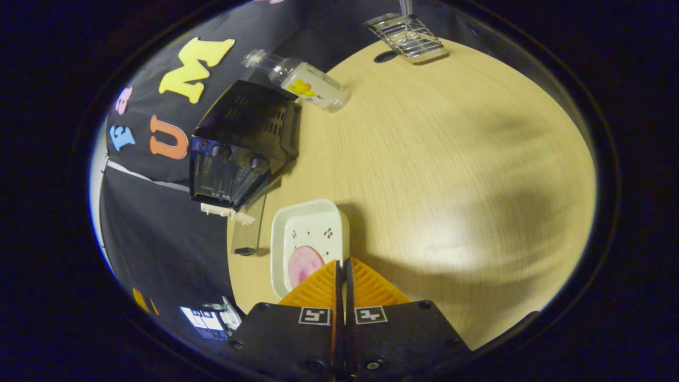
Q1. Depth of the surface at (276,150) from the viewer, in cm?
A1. ~26.8 centimeters.

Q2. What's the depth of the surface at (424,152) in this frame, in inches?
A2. ~5.6 inches.

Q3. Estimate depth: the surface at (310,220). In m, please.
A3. ~0.203 meters.

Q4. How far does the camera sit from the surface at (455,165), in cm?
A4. ~11.8 centimeters.

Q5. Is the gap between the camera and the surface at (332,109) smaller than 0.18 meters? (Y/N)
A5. N.

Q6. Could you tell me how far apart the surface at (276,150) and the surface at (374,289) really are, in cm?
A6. ~26.9 centimeters.

